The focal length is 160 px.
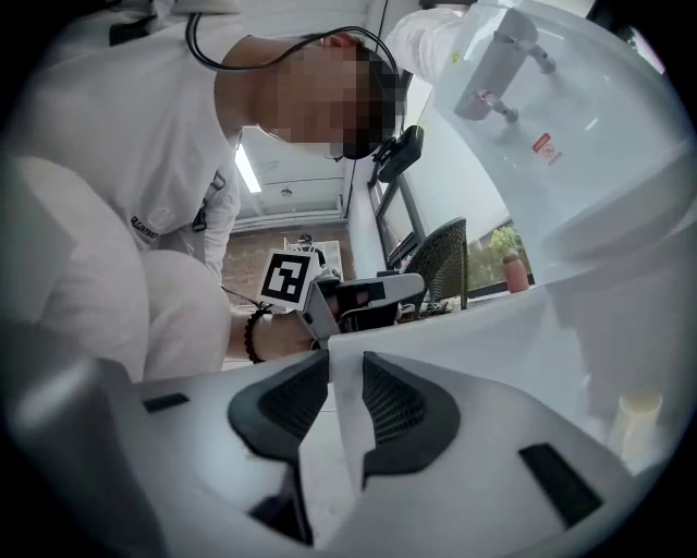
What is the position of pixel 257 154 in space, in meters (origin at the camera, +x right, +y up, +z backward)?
(-1.376, 1.791, -1.941)

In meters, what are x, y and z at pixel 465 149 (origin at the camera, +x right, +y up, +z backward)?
(0.768, 0.824, -0.796)

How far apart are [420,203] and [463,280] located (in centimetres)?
123.9

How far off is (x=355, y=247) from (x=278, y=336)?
2961mm

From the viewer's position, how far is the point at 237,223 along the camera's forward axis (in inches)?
121.15

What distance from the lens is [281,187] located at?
8.975 ft

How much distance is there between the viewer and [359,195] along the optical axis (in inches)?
101.00

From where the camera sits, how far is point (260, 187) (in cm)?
217.0

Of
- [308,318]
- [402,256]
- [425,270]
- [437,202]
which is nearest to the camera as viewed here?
[308,318]

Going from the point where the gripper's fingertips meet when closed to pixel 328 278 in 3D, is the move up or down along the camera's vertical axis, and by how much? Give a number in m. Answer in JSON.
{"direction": "up", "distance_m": 0.048}

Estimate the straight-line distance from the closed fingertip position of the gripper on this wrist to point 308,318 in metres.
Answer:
0.06

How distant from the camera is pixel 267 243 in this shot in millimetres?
3343

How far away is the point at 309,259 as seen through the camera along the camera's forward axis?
170 mm

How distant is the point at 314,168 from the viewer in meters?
2.45

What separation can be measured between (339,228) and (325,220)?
0.35m

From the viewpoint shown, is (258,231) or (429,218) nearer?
(429,218)

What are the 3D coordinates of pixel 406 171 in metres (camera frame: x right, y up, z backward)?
(0.612, 1.099, -1.544)

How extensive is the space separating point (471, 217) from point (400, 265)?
122.9 cm

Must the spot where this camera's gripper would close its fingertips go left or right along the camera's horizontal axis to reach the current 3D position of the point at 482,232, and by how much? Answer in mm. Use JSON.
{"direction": "right", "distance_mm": 832}

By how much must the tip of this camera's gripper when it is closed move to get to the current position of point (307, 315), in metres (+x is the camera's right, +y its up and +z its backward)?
(-0.035, 0.012, -0.052)

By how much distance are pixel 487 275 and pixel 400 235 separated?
133.6 cm

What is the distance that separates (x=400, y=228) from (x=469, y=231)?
1138 mm

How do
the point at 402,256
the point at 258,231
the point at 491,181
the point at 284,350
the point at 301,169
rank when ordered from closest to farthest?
the point at 284,350
the point at 491,181
the point at 402,256
the point at 301,169
the point at 258,231

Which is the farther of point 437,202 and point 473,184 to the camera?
point 437,202

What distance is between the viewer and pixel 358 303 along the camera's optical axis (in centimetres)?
17.8

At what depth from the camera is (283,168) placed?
232.6 centimetres

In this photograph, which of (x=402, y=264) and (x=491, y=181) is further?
(x=402, y=264)
